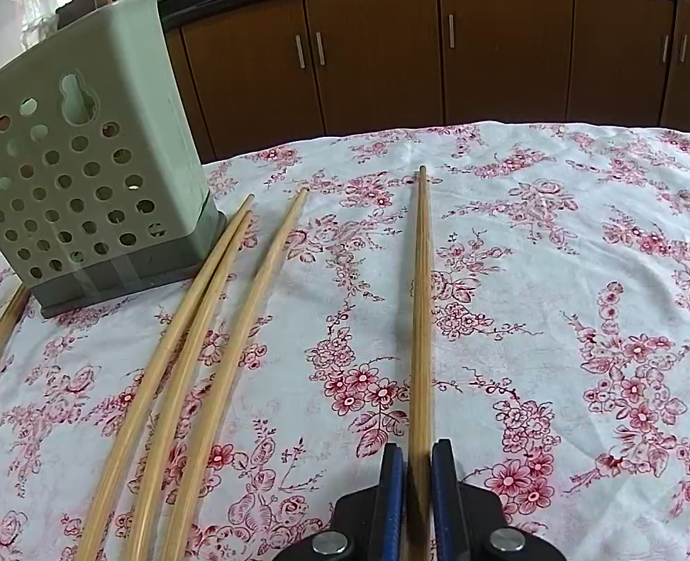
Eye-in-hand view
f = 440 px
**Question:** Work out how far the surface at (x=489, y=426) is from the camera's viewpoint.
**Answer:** 12.4 cm.

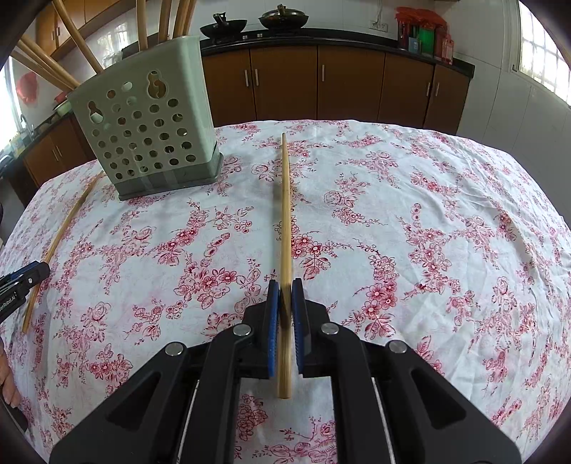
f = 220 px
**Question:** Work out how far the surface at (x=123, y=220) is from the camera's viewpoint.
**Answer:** 17.3 cm.

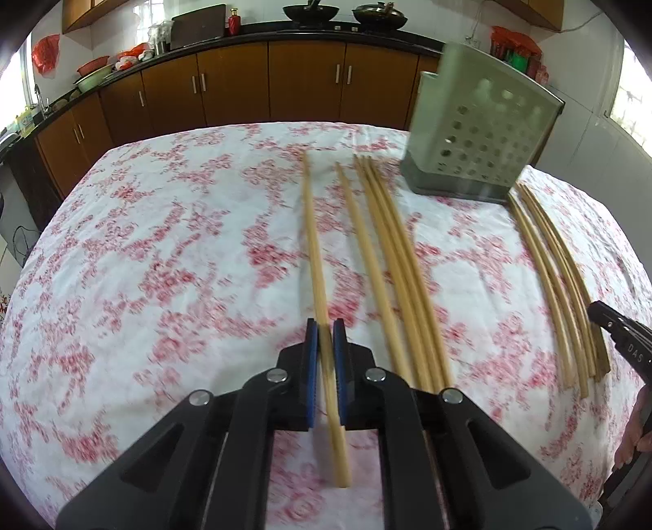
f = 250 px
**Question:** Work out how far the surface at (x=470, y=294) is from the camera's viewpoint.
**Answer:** 14.5 cm.

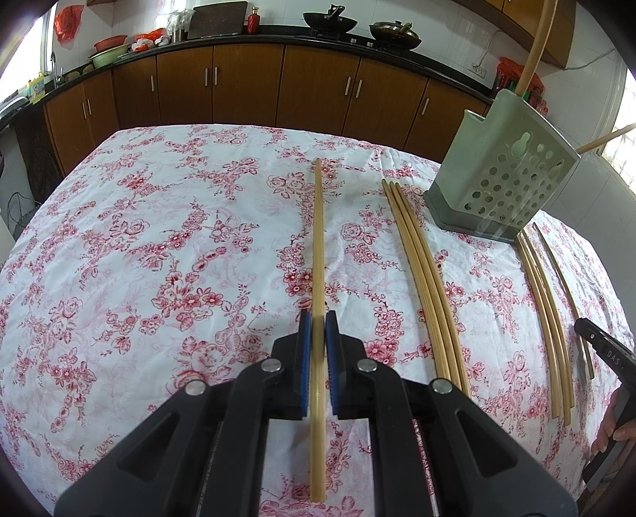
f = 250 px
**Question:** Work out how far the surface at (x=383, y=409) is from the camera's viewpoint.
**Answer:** 5.5 cm.

